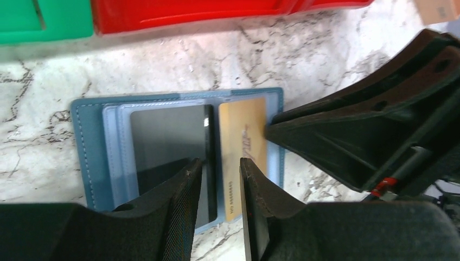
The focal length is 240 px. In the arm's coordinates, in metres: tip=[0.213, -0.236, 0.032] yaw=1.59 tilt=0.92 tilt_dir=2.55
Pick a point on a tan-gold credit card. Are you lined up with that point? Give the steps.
Tan-gold credit card: pixel (242, 113)
Where the gripper would land if lowered straight down: (208, 157)
Offset right in the picture ≈ 0.027 m
Offset up in the picture ≈ 0.029 m
Picture right, in the arm's axes = (cos(yaw), sin(yaw)) = (cos(1.59), sin(1.59)) = (-0.019, 1.000)
Picture up, in the arm's axes = (-sin(yaw), cos(yaw)) = (-1.000, -0.019)
Move = offset right × picture right + offset up × picture up = 0.027 × (-0.019, 1.000) + 0.029 × (-1.000, -0.019) = (-0.030, 0.026) m
Target = tip + move = (0.213, -0.236) + (-0.030, 0.026) = (0.183, -0.210) m
Distance to move = √((-0.030)² + 0.026²) = 0.040 m
Lined up (within 0.02 m)? 0.040 ≥ 0.02, so no
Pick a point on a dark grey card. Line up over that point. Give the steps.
Dark grey card: pixel (173, 130)
Where the gripper would land if lowered straight down: (208, 157)
Offset right in the picture ≈ -0.026 m
Offset up in the picture ≈ 0.021 m
Picture right, in the arm's axes = (cos(yaw), sin(yaw)) = (cos(1.59), sin(1.59)) = (-0.019, 1.000)
Picture up, in the arm's axes = (-sin(yaw), cos(yaw)) = (-1.000, -0.019)
Move = offset right × picture right + offset up × picture up = -0.026 × (-0.019, 1.000) + 0.021 × (-1.000, -0.019) = (-0.021, -0.026) m
Target = tip + move = (0.213, -0.236) + (-0.021, -0.026) = (0.192, -0.262) m
Distance to move = √((-0.021)² + (-0.026)²) = 0.033 m
Lined up already (within 0.02 m)? 0.033 ≥ 0.02, so no
